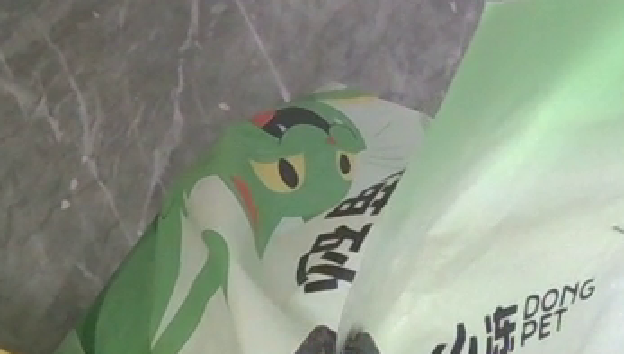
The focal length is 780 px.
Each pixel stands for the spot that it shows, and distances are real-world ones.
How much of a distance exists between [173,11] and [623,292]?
0.935 ft

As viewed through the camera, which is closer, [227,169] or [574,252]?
[574,252]

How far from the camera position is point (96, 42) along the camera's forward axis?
0.396m

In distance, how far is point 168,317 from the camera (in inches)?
10.32

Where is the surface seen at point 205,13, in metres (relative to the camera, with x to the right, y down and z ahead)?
(-0.054, -0.084, 0.421)

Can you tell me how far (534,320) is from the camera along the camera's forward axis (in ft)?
0.601

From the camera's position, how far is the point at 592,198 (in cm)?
18.0

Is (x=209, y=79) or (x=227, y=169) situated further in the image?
(x=209, y=79)

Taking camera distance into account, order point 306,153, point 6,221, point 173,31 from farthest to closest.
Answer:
point 173,31 > point 6,221 > point 306,153

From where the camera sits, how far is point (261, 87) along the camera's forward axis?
16.50 inches

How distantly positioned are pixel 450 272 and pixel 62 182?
0.256 m

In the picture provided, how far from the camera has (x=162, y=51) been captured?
0.407 meters

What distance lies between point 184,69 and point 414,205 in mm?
279

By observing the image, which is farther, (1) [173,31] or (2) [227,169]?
(1) [173,31]

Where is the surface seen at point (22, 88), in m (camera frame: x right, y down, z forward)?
(-0.134, -0.040, 0.378)

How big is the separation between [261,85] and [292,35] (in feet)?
0.119

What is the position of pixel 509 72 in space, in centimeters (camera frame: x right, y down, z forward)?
(3.9, -2.0, 15.1)

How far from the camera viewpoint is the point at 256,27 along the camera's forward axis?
1.404 feet

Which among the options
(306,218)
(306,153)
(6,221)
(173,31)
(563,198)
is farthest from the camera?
(173,31)

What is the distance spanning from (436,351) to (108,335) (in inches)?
6.48

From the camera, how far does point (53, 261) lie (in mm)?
359

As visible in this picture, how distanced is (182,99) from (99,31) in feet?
0.167

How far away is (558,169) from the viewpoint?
0.538 ft
